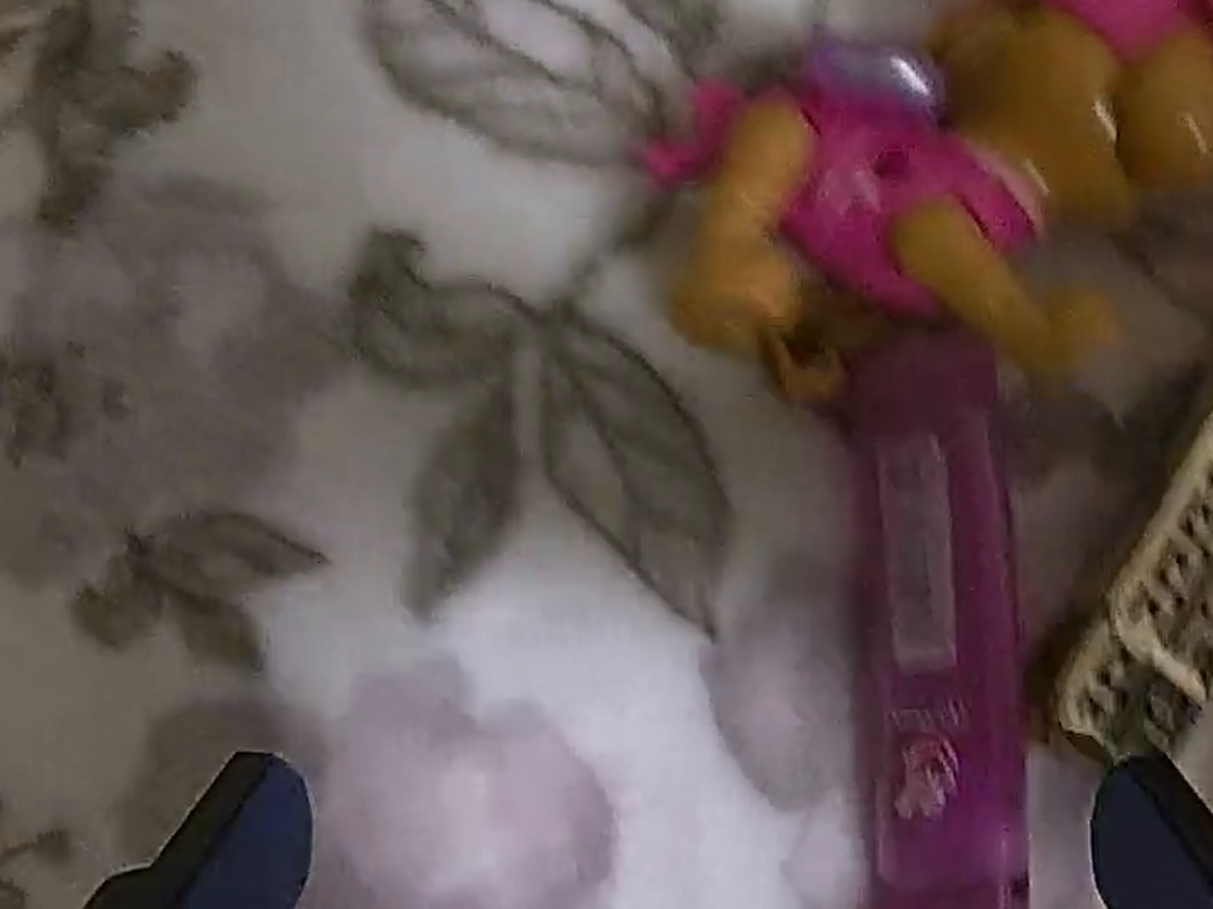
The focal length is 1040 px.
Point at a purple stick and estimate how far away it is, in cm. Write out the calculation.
Location: (945, 673)
Edges: (855, 663), (1024, 656)
Size in pixels = sqrt((1024 - 855)**2 + (663 - 656)**2) = 169 px
True size ~ 2.1 cm
Depth = focal length * true size / size in pixels = 1040 * 2.1 / 169 = 12.9 cm
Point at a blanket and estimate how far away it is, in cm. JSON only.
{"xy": [26, 336], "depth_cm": 12.9}
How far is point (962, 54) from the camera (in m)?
0.118
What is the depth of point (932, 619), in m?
0.121
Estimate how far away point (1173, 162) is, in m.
0.108
